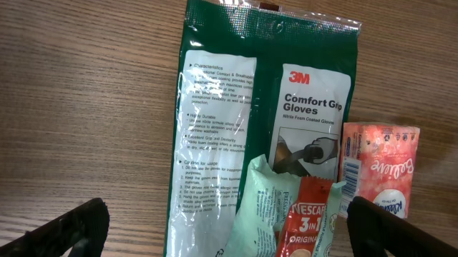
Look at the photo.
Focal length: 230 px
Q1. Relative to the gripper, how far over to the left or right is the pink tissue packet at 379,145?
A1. right: 0.108 m

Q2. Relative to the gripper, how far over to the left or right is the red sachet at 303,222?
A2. right: 0.043 m

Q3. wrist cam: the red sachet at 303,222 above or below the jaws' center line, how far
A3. down: 0.033 m

